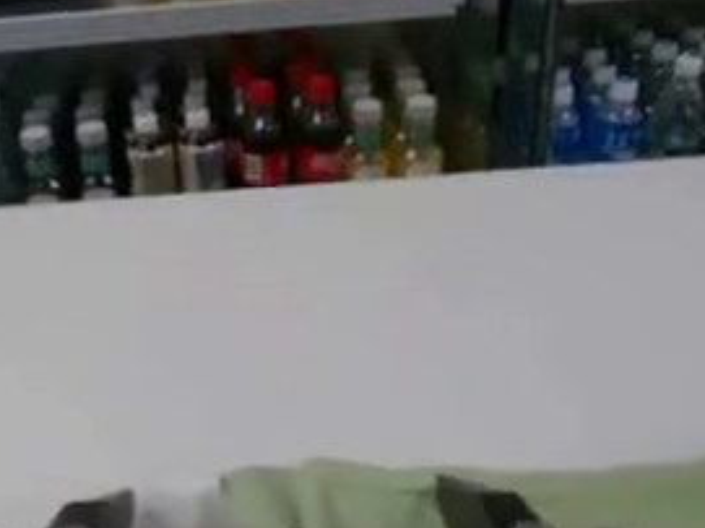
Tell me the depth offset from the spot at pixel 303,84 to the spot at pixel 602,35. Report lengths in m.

0.196 m

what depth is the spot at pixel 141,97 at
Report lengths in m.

1.175 m

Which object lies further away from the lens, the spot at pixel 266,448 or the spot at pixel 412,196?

the spot at pixel 412,196

